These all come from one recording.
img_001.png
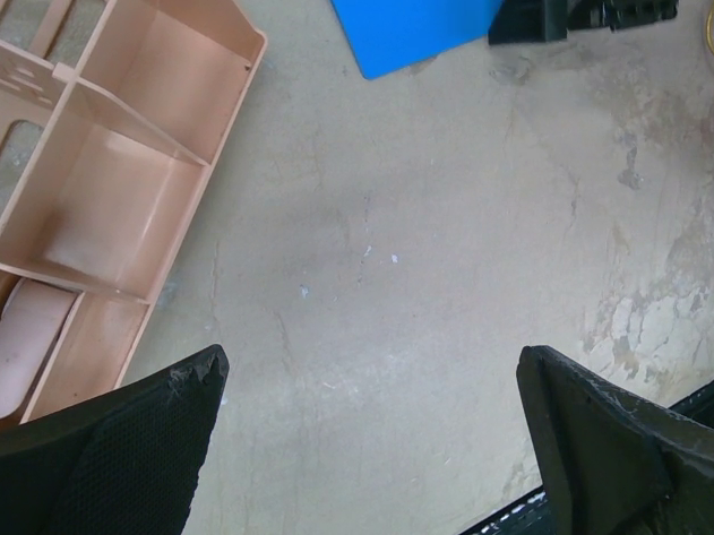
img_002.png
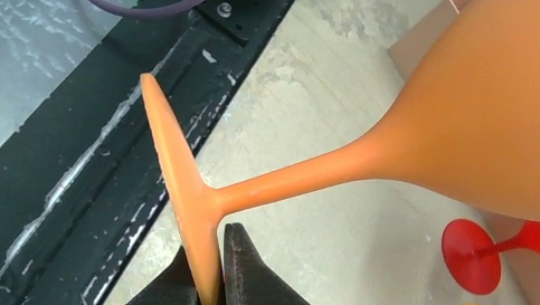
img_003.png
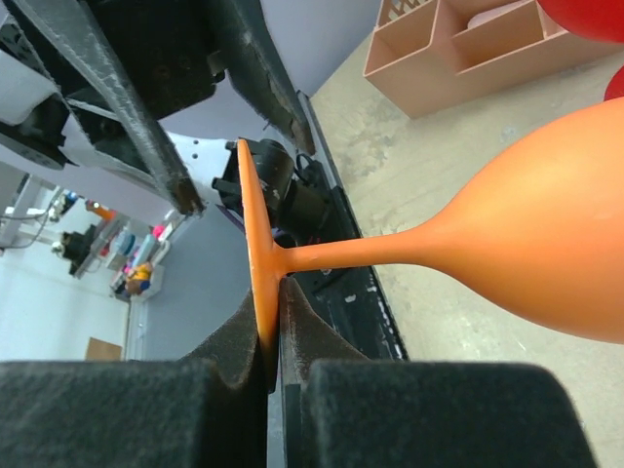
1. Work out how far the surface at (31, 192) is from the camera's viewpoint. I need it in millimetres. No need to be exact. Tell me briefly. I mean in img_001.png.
Approximately 214 mm.
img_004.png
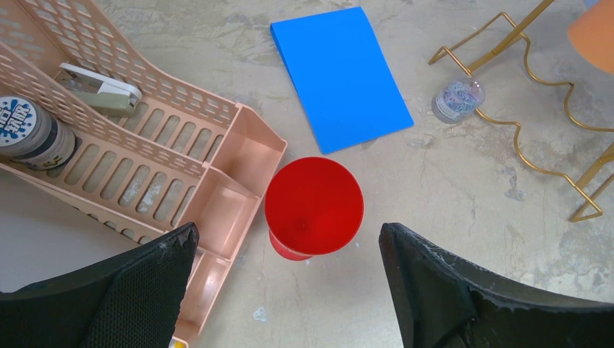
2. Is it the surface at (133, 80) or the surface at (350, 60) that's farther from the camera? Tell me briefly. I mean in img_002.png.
The surface at (350, 60) is the farther one.
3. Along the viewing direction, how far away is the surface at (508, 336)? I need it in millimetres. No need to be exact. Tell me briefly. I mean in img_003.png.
Estimated at 336 mm.
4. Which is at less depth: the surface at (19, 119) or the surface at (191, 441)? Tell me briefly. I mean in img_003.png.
The surface at (191, 441) is closest.
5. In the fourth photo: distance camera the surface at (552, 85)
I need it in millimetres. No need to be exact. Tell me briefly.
561 mm, roughly.
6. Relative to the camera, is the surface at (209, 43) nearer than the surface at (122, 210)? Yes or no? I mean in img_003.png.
Yes
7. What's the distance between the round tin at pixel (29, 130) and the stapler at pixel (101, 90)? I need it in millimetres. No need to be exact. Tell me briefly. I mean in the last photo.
They're about 99 mm apart.
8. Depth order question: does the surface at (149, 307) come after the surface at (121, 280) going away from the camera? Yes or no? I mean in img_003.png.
No
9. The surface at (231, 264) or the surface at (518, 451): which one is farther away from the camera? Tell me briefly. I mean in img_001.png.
The surface at (518, 451) is the farther one.
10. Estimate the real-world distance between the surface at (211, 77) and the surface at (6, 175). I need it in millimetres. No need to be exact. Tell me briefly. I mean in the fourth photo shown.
Roughly 271 mm in a straight line.
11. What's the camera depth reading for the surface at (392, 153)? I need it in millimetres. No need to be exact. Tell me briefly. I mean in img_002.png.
The camera is 127 mm from the surface at (392, 153).
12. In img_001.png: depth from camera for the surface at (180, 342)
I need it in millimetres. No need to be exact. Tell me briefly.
Around 306 mm.
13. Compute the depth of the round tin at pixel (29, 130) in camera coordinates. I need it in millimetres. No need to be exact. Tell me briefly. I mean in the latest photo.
Depth: 325 mm.
